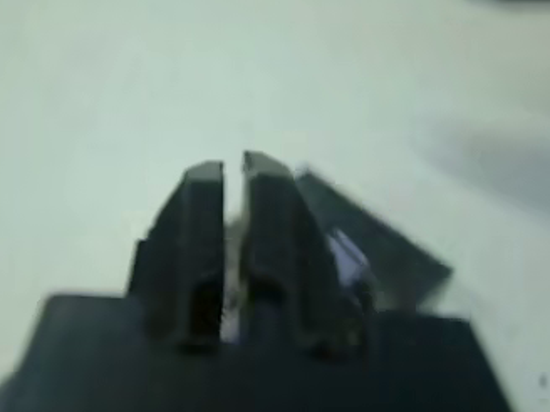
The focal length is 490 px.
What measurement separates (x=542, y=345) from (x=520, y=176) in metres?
0.066

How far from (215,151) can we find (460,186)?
0.095 metres

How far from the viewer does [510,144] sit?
20.1cm

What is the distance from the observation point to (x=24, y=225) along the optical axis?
186mm

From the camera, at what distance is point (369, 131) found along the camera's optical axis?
0.211m

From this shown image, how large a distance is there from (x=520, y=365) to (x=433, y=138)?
0.307 feet

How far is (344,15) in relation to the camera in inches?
10.48

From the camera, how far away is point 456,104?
0.218 meters

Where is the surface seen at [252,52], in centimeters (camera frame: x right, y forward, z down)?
(-1.2, 25.0, -7.7)

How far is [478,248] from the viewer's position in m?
0.172

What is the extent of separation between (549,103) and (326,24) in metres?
0.111

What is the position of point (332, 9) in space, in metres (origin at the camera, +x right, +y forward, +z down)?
(0.030, 0.271, -0.105)

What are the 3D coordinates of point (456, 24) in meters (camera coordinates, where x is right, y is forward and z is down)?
(0.089, 0.255, -0.090)

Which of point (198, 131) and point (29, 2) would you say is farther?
point (29, 2)

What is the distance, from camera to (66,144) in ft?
0.698

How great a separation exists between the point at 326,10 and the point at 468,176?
0.424ft

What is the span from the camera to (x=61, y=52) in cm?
25.8

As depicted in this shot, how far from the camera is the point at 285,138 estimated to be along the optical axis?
211 mm

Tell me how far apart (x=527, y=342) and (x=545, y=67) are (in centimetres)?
13.5

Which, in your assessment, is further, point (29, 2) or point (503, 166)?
point (29, 2)
